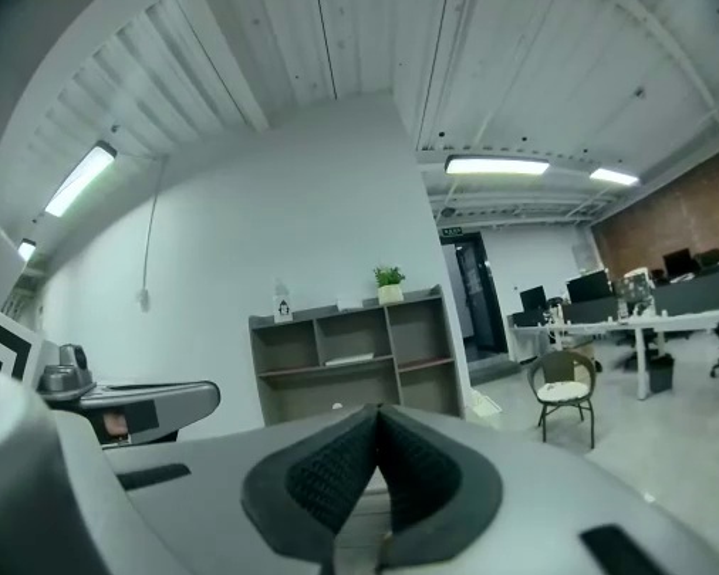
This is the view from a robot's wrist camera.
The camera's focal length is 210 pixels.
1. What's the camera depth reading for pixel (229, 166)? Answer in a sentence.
From where the picture was taken, pixel (229, 166) is about 127 cm away.
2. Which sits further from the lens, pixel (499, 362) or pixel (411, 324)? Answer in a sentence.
Comparing pixel (411, 324) with pixel (499, 362), the object at greater depth is pixel (499, 362).
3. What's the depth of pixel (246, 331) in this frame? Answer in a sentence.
The camera sees pixel (246, 331) at a depth of 101 cm.
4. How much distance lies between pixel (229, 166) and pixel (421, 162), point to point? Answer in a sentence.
Going straight from pixel (229, 166) to pixel (421, 162) covers 171 cm.
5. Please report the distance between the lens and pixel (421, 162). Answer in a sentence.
The z-distance from the camera to pixel (421, 162) is 196 cm.
